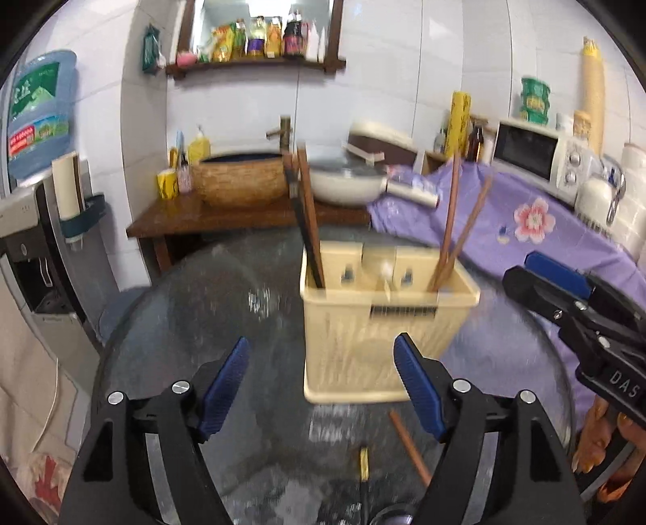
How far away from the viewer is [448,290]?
0.213 metres

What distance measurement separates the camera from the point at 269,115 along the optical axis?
91.2 centimetres

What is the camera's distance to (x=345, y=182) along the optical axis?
2.333 feet

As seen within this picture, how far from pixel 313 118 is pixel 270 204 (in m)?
0.525

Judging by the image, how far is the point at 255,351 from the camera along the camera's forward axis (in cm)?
30.7

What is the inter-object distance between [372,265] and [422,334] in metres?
0.073

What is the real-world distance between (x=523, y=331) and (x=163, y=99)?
1.410 meters

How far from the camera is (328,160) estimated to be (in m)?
0.813

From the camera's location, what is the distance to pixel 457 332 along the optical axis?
0.352 meters

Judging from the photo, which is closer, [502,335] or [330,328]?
[330,328]

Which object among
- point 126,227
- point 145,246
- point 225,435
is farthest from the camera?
point 145,246

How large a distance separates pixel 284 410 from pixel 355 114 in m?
1.172

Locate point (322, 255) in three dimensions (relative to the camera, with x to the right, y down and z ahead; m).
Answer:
(0.000, -0.015, 0.224)

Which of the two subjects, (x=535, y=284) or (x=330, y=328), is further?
(x=330, y=328)

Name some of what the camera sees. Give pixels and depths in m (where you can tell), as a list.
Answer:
- water dispenser (36, 225)
- cream plastic utensil basket (382, 339): 0.190 m
- microwave (533, 154)
- wooden stand (227, 213): 0.692 m
- loose brown chopstick (408, 448): 0.200 m
- round glass table (201, 323)

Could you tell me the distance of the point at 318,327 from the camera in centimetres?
18.2

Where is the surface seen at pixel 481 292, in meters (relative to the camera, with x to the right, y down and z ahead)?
(0.338, 0.044, 0.448)

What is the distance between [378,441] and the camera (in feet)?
0.695
